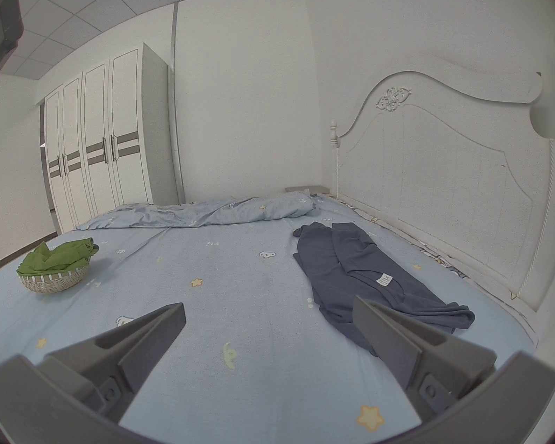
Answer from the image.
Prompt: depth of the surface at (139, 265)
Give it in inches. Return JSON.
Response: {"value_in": 19.5}

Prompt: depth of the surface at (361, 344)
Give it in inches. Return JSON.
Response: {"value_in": 10.0}

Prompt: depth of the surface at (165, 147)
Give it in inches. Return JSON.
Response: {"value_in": 61.3}

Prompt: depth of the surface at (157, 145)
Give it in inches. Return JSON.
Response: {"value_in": 55.1}

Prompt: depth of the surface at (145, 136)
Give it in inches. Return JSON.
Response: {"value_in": 47.2}

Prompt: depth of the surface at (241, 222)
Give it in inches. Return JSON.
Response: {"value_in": 35.0}

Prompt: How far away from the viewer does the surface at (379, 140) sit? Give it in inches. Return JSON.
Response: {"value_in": 29.5}

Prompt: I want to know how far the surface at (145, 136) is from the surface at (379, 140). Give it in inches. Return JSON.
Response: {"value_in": 66.5}

